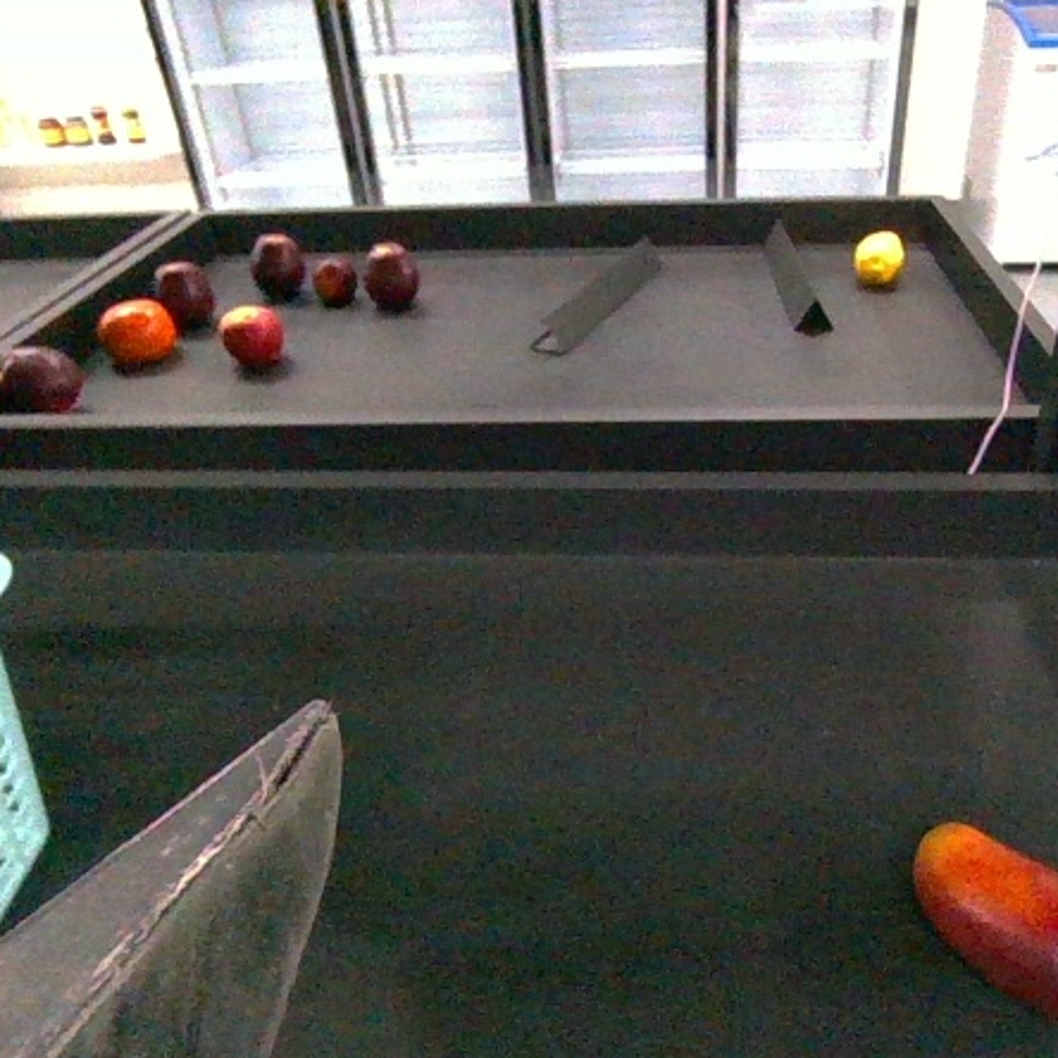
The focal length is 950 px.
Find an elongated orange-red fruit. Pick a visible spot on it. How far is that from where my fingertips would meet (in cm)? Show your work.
Where the fingertips would meet: at (725, 744), depth ≈ 10.0 cm
Elongated orange-red fruit: at (1023, 925), depth ≈ 46.8 cm
Forward = object depth - fingertip depth = 46.8 - 10.0 = 36.8 cm
Right of the fingertips ≈ 17.7 cm
Down from the fingertips ≈ 17.4 cm
Total distance = √(forward² + right² + down²) = √(36.8² + 17.7² + 17.4²) = 44.4 cm
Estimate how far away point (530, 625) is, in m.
0.75
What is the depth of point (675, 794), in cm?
60.2
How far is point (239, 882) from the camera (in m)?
0.08
